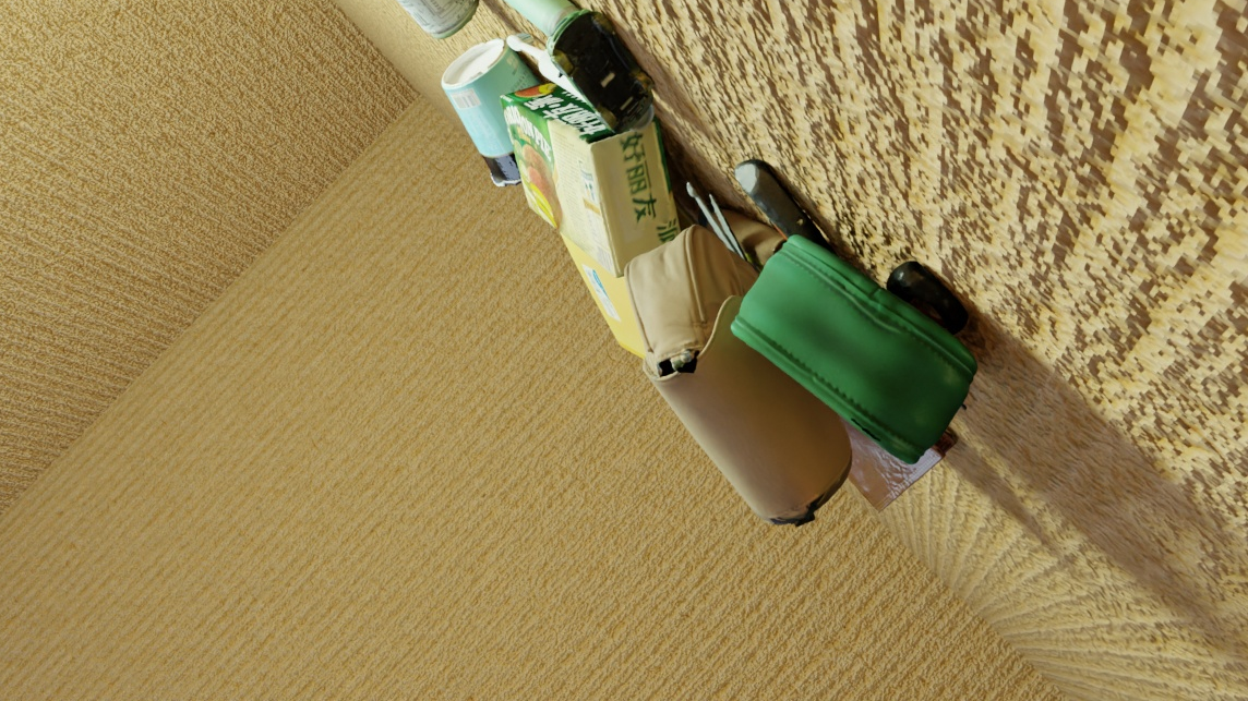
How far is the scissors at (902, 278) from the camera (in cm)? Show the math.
Opposite edges: (734, 172), (967, 324)
Actual size across the line of sight ~ 17.1 cm
Apparent size = sqrt((967 - 734)**2 + (324 - 172)**2) = 278 px
Focal length ~ 1000 px
Depth = focal length * actual size / apparent size = 1000 * 17.1 / 278 = 61.5 cm
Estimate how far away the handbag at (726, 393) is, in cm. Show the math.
Opposite edges: (658, 246), (811, 518)
Actual size across the line of sight ~ 21.3 cm
Apparent size = sqrt((811 - 658)**2 + (518 - 246)**2) = 312 px
Depth = focal length * actual size / apparent size = 1000 * 21.3 / 312 = 68.3 cm
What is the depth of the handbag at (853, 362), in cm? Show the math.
Opposite edges: (760, 272), (953, 417)
Actual size across the line of sight ~ 13.6 cm
Apparent size = sqrt((953 - 760)**2 + (417 - 272)**2) = 241 px
Depth = focal length * actual size / apparent size = 1000 * 13.6 / 241 = 56.4 cm
